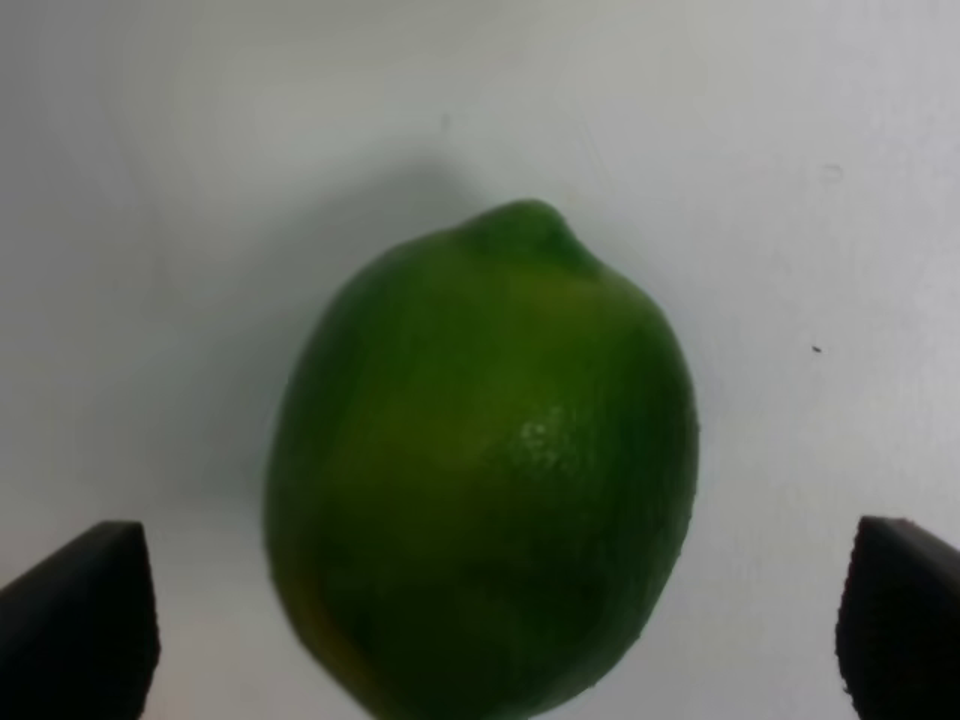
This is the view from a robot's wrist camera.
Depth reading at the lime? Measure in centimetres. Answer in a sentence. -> The lime has a depth from the camera of 11.7 centimeters.
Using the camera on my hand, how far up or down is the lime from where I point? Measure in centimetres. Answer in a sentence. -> In gripper coordinates, the vertical delta from the gripper's pointing axis to the lime is 1.7 centimeters up.
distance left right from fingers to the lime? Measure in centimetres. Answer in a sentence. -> The lateral shift required before the jaws line up with the lime is 0.3 centimeters to the left.
